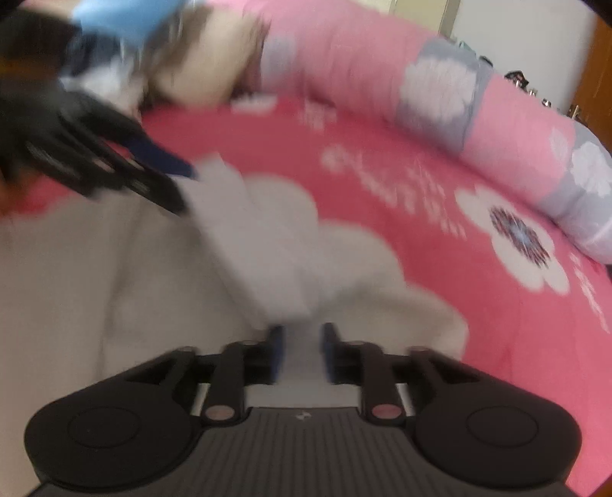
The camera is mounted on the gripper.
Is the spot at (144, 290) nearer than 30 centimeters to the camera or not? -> yes
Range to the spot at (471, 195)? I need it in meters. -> 0.385 meters
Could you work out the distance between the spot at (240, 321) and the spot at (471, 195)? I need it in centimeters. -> 40.0 centimeters
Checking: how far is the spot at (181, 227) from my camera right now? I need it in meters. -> 0.212 meters
